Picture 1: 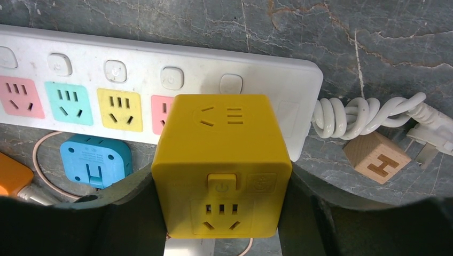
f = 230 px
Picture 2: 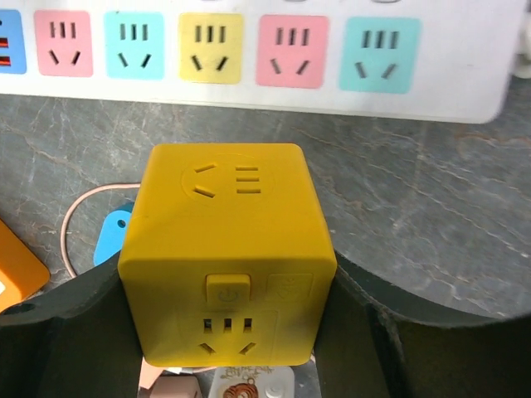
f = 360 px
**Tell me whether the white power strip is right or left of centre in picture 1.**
left

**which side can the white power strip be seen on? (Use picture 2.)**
right

